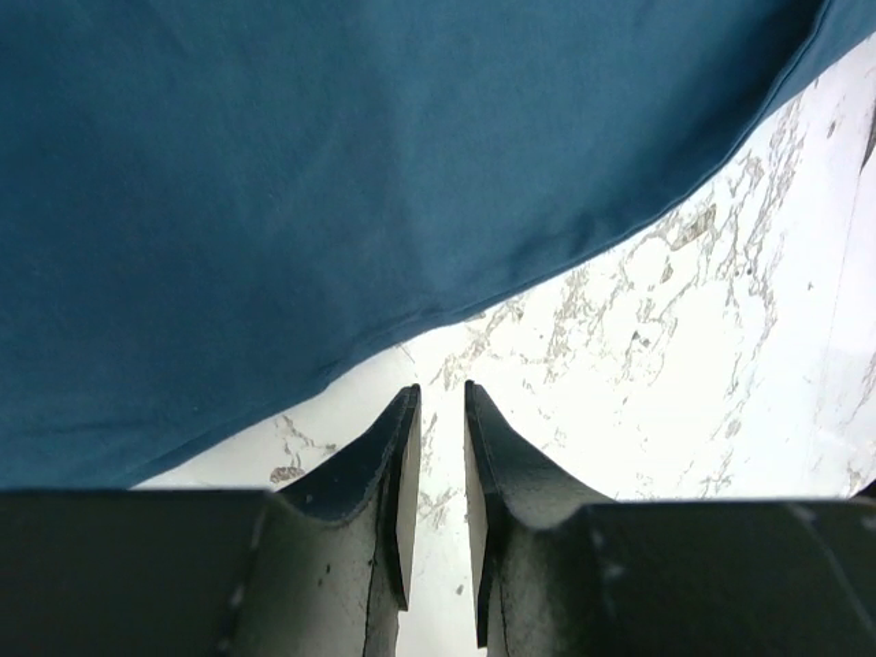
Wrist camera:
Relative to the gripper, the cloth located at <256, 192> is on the left.
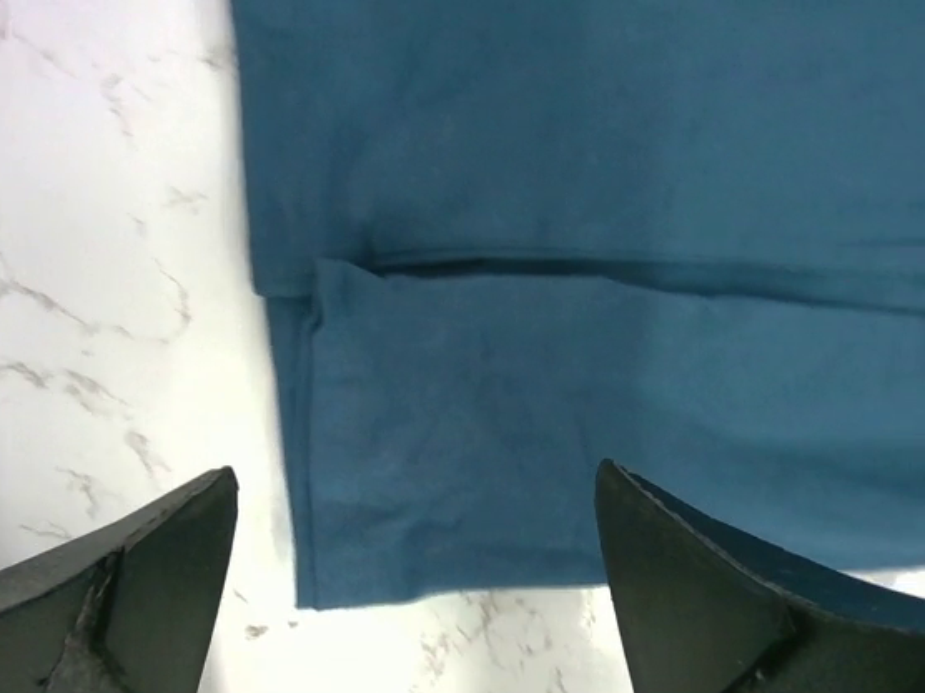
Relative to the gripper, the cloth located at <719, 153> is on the right.
